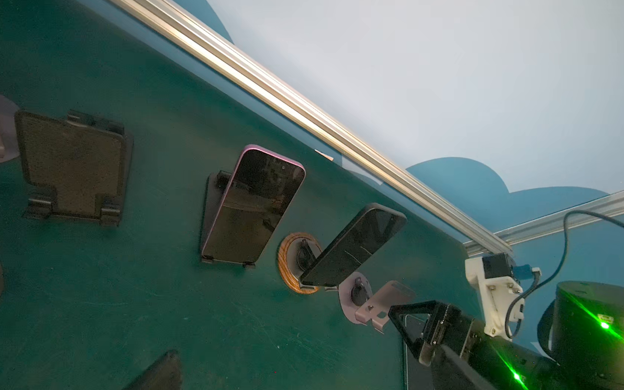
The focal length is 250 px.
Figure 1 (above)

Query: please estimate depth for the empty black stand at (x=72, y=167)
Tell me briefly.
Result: I'd say 21.5cm.
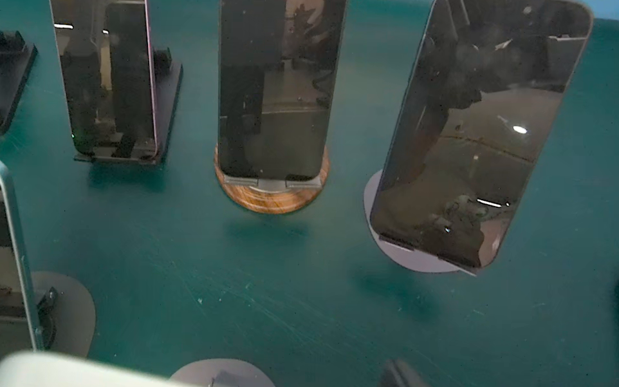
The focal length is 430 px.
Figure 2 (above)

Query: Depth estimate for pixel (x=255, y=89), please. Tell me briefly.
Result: Estimated at 27.0cm.
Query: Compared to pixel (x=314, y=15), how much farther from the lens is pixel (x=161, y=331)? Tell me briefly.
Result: It's 3.9cm deeper.
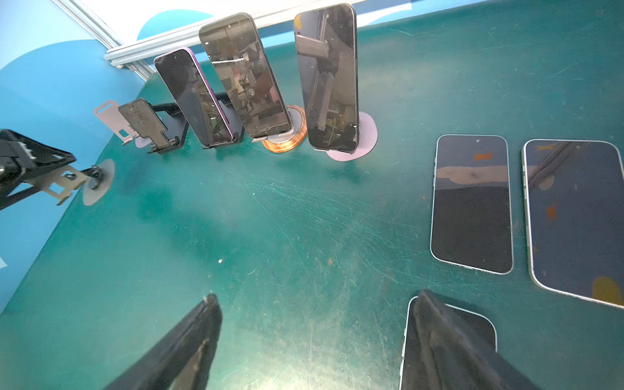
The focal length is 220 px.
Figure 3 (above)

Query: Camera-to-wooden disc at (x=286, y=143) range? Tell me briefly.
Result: The depth is 36.4cm.
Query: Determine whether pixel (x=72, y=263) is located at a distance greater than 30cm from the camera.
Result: Yes
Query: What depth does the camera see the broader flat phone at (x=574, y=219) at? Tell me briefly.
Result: It's about 20.9cm away.
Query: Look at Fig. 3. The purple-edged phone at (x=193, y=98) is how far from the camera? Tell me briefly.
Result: Depth: 36.0cm.
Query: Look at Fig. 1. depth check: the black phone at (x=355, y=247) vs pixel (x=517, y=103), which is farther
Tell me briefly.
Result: pixel (x=517, y=103)
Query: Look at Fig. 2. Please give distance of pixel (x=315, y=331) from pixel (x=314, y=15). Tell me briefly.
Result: Roughly 18.7cm in a straight line.
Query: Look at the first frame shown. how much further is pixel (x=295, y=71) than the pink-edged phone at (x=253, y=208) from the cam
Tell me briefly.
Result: Approximately 14.8cm.
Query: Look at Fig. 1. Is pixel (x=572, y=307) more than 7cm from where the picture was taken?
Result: Yes
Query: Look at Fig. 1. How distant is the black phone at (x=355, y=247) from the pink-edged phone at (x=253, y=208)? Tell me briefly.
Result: About 12.8cm apart.
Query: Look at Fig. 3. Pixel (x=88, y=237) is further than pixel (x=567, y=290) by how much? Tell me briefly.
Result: My estimate is 25.3cm.
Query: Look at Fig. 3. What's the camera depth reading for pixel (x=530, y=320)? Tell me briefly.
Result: About 19.4cm.
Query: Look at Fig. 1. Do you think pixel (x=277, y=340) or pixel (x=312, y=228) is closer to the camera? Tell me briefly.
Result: Pretty sure it's pixel (x=277, y=340).
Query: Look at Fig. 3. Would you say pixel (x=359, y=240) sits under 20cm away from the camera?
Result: No
